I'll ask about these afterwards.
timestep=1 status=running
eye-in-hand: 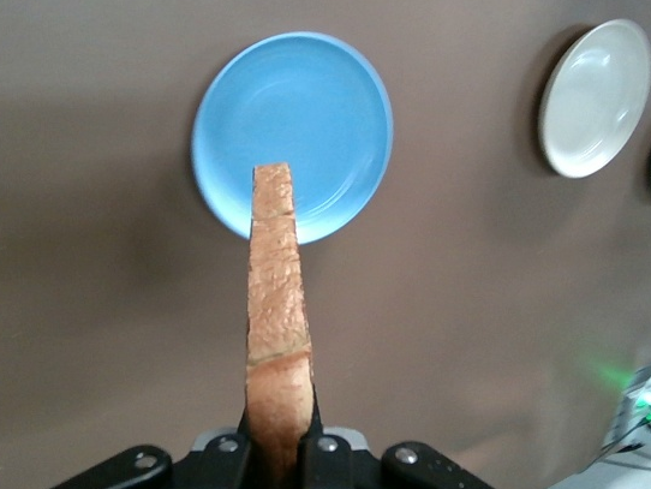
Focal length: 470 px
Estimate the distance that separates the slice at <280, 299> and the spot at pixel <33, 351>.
382 mm.
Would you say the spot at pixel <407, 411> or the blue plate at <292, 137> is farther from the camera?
The spot at pixel <407, 411>.
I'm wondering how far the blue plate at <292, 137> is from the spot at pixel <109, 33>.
177 mm.
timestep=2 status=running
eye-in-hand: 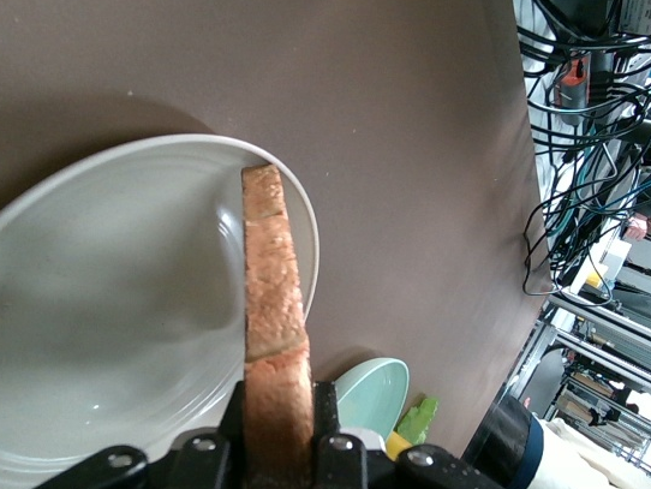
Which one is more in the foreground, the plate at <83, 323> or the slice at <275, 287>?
The slice.
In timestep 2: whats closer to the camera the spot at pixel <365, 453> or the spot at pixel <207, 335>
The spot at pixel <365, 453>.
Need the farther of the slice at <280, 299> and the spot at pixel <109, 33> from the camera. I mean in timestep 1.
The spot at pixel <109, 33>.
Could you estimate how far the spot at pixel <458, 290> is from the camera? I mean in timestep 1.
659 mm.
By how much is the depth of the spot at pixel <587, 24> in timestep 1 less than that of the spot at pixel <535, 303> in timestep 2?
569 mm.
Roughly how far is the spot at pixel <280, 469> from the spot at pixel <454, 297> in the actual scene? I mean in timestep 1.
577 mm.
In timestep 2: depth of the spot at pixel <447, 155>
420 mm.
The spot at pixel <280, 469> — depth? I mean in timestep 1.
116 mm.
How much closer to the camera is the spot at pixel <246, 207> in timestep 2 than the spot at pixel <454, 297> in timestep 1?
467 mm.
